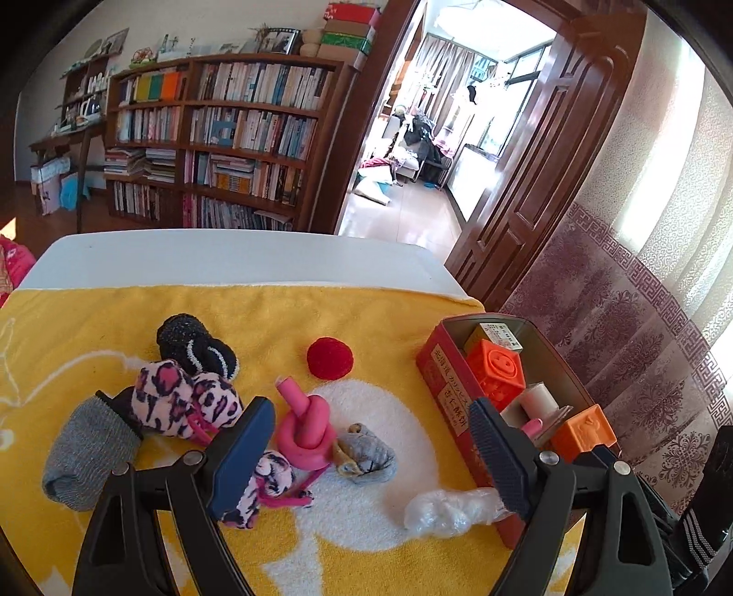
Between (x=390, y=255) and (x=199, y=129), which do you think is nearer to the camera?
(x=390, y=255)

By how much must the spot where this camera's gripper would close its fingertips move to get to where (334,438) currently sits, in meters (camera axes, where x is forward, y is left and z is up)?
(0.065, 0.027, -0.051)

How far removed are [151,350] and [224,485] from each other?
0.740 feet

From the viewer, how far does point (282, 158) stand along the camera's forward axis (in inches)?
44.46

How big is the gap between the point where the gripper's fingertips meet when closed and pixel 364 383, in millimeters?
142

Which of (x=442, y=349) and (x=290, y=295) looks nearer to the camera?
(x=442, y=349)

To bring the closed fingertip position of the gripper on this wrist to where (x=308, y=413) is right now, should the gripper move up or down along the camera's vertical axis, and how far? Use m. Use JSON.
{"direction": "down", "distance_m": 0.033}

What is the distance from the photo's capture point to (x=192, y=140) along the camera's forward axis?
3.476 feet

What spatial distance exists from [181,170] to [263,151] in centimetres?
53.9

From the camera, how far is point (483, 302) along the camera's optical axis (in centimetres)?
118.3

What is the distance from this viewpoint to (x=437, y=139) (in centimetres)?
346.4

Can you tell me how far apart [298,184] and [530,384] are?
1307 millimetres

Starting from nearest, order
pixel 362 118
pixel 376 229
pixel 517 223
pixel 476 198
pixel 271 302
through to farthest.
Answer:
1. pixel 271 302
2. pixel 517 223
3. pixel 362 118
4. pixel 376 229
5. pixel 476 198

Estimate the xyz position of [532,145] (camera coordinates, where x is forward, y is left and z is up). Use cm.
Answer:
(93.7, -72.8, 80.4)

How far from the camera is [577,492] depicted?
5.4 centimetres

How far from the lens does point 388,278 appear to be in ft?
1.421

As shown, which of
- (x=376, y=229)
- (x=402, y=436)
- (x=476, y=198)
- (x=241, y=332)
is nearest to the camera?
(x=402, y=436)

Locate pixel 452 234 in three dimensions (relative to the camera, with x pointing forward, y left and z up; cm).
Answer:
(288.7, -88.8, 95.9)

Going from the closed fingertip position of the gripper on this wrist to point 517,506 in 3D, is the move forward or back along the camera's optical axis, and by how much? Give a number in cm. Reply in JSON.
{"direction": "back", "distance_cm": 6.9}

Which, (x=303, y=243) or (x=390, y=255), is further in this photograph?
(x=390, y=255)

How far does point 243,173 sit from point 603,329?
1.585 metres

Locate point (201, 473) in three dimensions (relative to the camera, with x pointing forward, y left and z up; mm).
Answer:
(63, 50, -44)

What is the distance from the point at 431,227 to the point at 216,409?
115.69 inches

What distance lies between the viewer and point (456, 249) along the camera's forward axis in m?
1.577

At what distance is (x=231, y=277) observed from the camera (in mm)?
327

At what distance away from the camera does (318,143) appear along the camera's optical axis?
1.061 meters

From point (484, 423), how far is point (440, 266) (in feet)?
1.522
